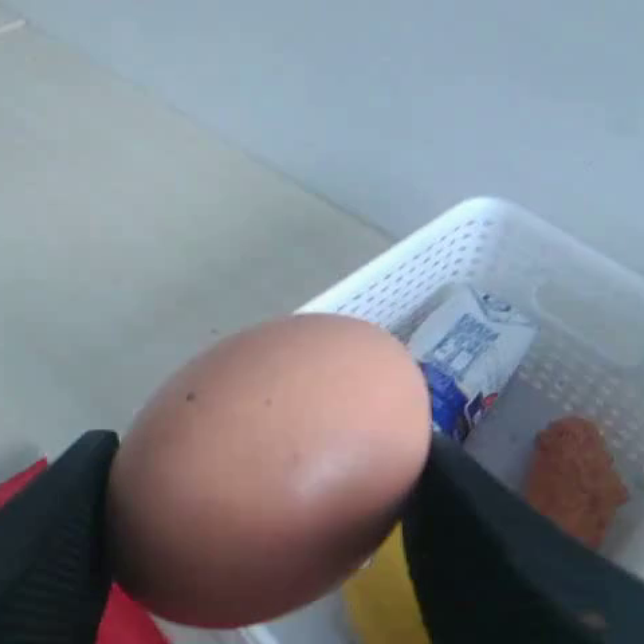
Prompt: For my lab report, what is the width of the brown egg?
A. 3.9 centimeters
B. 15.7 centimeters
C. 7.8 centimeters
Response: A

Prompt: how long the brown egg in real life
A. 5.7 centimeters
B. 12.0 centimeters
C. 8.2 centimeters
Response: A

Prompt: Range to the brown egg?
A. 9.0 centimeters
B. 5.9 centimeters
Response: A

